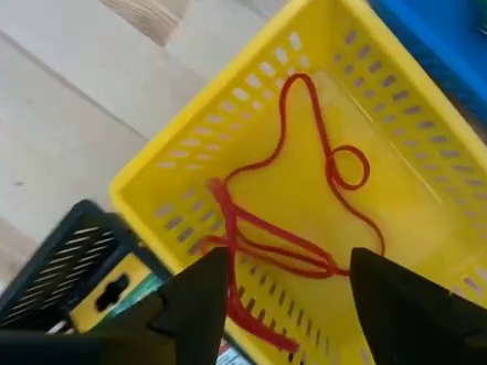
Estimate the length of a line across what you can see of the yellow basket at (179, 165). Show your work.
True size ≈ 11.4 cm
Edges: (237, 343), (479, 138)
Size in pixels = √((479 − 237)² + (343 − 138)²) = 317 px
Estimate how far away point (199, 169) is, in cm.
17.6
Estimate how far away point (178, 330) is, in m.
0.061
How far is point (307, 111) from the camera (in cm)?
17.4
